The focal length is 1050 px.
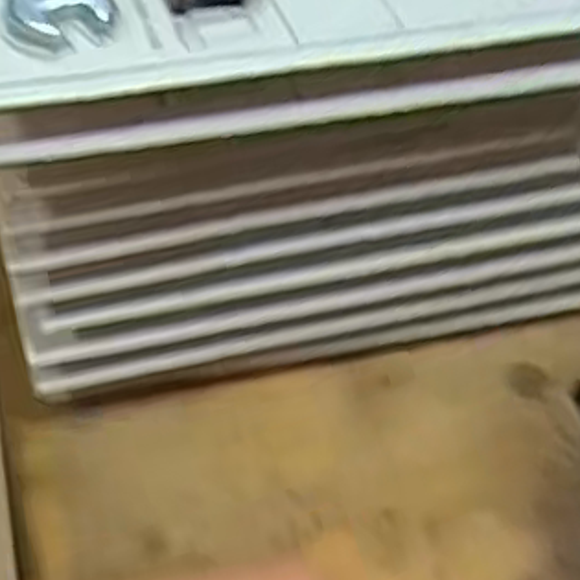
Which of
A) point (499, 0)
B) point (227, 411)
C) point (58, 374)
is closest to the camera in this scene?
point (499, 0)

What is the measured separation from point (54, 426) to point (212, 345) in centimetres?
8.1

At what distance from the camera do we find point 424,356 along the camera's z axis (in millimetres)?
497

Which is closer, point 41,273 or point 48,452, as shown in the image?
point 41,273

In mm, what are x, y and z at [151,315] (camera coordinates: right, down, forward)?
(-54, 10, 411)

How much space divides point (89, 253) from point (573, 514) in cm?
23.2

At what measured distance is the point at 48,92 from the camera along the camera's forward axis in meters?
0.318

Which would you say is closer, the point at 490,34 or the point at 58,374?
the point at 490,34

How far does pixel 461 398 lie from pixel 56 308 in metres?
0.194

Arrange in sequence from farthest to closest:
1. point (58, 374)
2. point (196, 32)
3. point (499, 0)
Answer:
point (58, 374) > point (499, 0) > point (196, 32)

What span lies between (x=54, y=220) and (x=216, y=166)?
0.191 feet

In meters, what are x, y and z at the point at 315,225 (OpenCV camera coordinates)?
(0.010, -0.025, 0.411)

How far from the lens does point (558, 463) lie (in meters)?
0.467

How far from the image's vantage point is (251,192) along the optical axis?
1.257 feet

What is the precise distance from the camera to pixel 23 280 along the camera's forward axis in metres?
0.376

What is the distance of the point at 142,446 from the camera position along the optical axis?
17.87 inches

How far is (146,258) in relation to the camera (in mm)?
390

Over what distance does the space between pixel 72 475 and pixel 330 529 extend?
0.111m

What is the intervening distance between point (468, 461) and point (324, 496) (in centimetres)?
6.5

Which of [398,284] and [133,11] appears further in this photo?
[398,284]

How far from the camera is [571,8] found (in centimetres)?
37.8

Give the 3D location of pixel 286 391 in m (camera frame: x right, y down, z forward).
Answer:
(-0.002, 0.046, 0.481)

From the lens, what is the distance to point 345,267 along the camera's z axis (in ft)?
1.420
